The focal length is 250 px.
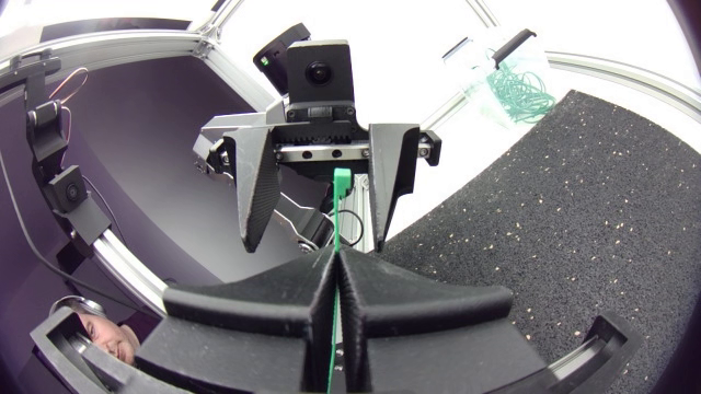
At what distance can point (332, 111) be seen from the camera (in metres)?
0.165

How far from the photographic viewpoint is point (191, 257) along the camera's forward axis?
1208mm

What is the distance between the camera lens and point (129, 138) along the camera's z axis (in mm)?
1128

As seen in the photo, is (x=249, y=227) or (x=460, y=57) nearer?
(x=249, y=227)

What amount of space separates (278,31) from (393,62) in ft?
1.278

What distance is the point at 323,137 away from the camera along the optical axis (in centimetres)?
16.5

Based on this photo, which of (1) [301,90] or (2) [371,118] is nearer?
(1) [301,90]

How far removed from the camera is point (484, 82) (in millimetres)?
358

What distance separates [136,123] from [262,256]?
1.243m

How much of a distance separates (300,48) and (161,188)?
4.898ft

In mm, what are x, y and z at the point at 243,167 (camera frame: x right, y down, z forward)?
(-55, -9, 134)

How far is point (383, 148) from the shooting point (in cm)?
13.0

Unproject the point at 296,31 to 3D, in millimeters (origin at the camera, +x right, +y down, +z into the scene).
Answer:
(-45, -158, 219)

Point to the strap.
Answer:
(336, 231)

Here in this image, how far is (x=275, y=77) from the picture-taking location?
0.770 feet

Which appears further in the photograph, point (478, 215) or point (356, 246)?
point (356, 246)

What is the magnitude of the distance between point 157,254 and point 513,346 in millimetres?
1525

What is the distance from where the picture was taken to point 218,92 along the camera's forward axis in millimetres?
1717

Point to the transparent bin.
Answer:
(481, 54)
